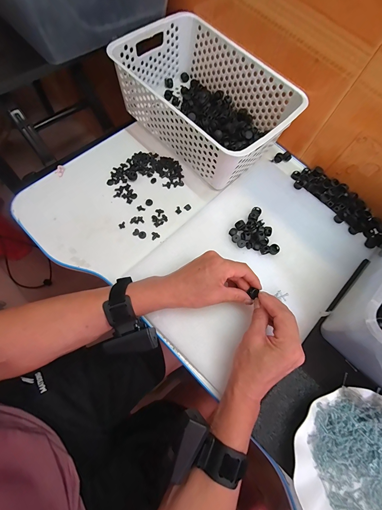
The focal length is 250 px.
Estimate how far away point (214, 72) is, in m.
0.424
